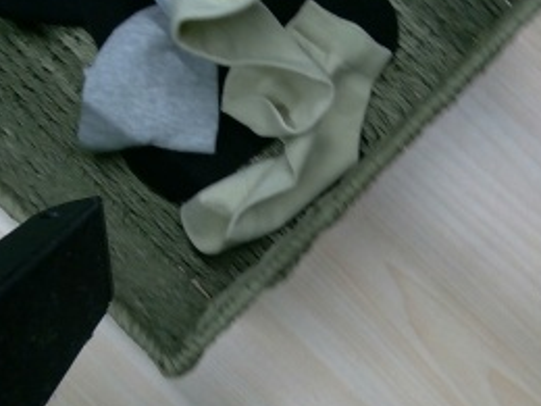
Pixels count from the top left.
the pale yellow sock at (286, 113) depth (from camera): 25 centimetres
